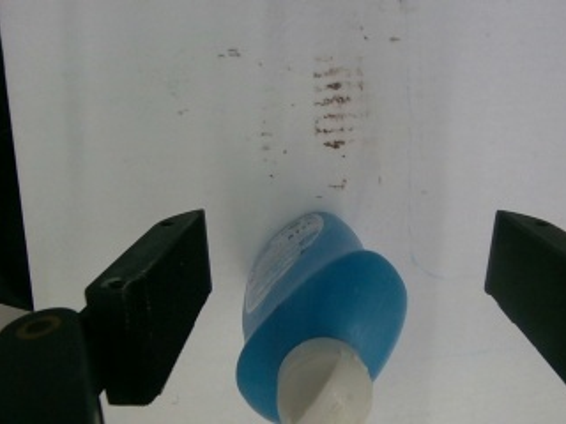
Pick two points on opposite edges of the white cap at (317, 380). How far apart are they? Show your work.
Real span ≈ 3.1 cm
Edges: (278, 380), (370, 380)
Span in pixels = 370 - 278 = 92 px
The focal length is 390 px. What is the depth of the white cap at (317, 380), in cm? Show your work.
Depth = focal length × real span / span in pixels = 390 × 3.1 / 92 = 13.1 cm
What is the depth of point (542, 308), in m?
0.09
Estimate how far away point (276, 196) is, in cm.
30.7
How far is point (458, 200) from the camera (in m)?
0.33
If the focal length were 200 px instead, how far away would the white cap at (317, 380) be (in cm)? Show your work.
Depth = focal length × real span / span in pixels = 200 × 3.1 / 92 = 6.7 cm
